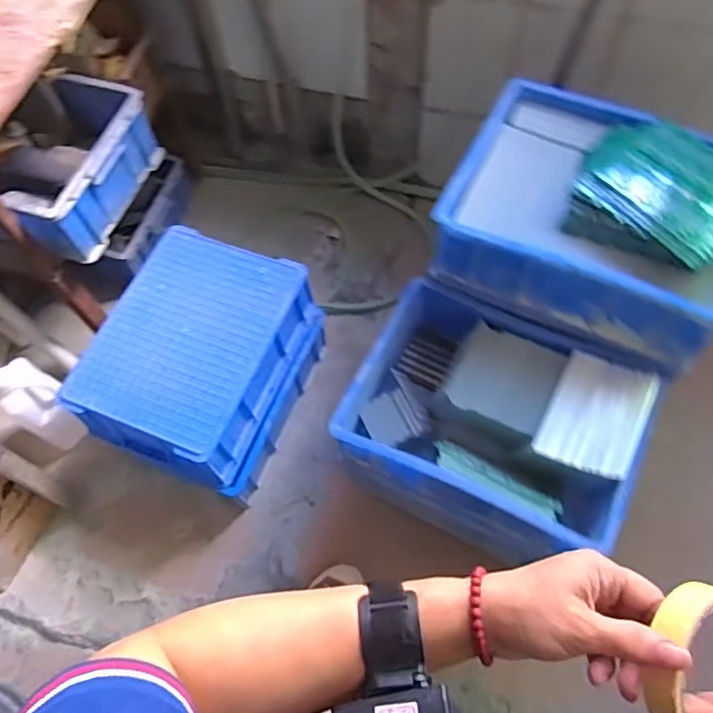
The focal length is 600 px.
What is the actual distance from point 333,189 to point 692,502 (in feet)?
4.712

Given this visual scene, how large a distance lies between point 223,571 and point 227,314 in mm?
566

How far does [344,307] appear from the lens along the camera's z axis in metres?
1.614

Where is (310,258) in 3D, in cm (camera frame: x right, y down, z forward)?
(-12.9, -27.5, 168.2)

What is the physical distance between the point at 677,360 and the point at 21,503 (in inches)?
49.88

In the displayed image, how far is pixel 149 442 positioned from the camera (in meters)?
1.160

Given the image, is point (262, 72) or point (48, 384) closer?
point (48, 384)

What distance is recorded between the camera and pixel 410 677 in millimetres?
345

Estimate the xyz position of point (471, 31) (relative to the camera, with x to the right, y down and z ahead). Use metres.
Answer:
(0.251, -0.708, 1.298)

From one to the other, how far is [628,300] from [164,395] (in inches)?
32.92

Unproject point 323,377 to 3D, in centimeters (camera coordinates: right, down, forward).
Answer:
(-8.5, 5.6, 154.6)

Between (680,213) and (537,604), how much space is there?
29.23 inches

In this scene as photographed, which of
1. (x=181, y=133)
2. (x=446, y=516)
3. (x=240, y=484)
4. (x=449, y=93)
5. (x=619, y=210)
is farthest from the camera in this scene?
(x=181, y=133)

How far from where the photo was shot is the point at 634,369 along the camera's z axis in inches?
39.98

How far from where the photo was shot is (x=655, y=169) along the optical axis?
91.6cm

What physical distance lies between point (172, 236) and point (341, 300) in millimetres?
492

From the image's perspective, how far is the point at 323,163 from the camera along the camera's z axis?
1715 millimetres

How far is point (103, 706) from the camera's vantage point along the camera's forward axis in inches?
10.31

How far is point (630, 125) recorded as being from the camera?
97.4cm

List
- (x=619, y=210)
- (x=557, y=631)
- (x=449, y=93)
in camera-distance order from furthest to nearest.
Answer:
(x=449, y=93), (x=619, y=210), (x=557, y=631)

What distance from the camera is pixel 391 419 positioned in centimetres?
107.2

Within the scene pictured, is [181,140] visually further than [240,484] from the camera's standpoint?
Yes

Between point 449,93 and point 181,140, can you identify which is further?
point 181,140
